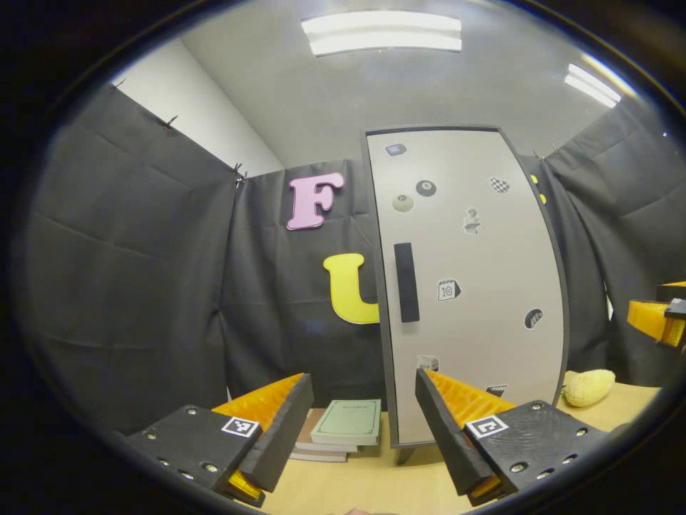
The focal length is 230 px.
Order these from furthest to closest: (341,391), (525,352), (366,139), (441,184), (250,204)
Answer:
(250,204)
(341,391)
(366,139)
(441,184)
(525,352)

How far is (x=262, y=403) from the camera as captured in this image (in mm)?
94

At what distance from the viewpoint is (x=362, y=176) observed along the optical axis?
3.755ft

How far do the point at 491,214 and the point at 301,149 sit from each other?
266.6 centimetres

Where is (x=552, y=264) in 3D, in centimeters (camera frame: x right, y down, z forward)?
(44.1, 1.4, 33.0)

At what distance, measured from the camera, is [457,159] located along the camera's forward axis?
464mm

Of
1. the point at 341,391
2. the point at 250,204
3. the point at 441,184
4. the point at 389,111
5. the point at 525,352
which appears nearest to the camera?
the point at 525,352

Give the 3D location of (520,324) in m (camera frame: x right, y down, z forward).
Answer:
(0.349, 0.152, 0.334)

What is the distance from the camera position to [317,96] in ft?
5.588

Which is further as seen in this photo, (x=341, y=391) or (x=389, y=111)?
(x=389, y=111)

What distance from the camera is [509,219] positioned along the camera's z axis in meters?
0.389

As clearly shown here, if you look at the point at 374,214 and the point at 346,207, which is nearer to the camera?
the point at 374,214

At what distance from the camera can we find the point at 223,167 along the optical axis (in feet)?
3.811

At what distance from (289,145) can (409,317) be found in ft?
8.953

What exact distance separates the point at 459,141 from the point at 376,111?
1.971m

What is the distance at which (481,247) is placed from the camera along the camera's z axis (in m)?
0.395

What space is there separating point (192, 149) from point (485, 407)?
142.6 cm

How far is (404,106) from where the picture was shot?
1.788 m

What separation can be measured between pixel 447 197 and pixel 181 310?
40.51 inches

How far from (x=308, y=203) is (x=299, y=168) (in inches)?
12.48

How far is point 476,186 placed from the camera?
43.2 centimetres

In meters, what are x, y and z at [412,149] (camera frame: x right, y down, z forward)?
(0.171, -0.312, 0.501)
